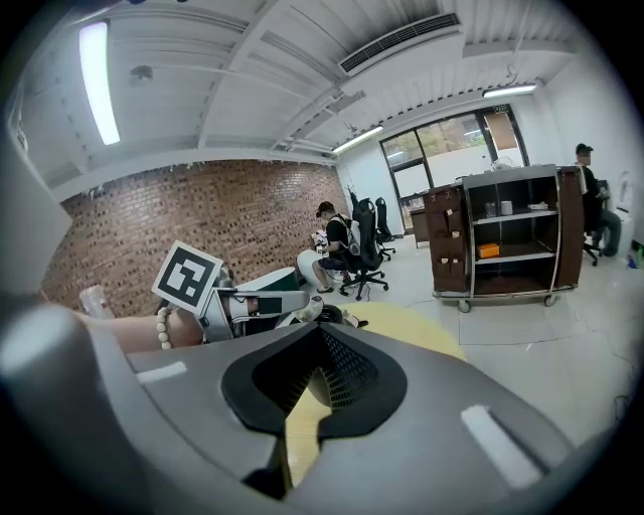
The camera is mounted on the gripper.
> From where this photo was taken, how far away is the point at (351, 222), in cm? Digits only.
176
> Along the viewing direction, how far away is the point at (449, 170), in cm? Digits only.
271
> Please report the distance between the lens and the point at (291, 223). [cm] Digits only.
286
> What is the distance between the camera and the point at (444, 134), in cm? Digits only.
242
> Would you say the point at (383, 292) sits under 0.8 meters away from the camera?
No.
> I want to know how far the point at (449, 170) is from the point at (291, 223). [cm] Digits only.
388
